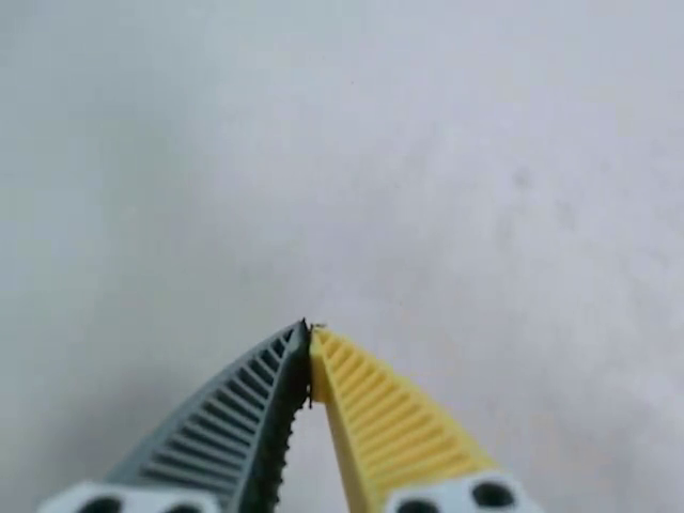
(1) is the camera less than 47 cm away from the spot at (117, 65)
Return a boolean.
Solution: true
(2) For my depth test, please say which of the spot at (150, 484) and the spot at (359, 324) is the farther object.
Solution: the spot at (359, 324)
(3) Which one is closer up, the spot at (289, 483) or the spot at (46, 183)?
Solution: the spot at (289, 483)
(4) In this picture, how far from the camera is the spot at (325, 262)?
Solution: roughly 19.6 cm
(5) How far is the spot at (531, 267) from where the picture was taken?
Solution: roughly 19.3 cm
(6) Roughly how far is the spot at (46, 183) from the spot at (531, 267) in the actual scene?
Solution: roughly 21.0 cm
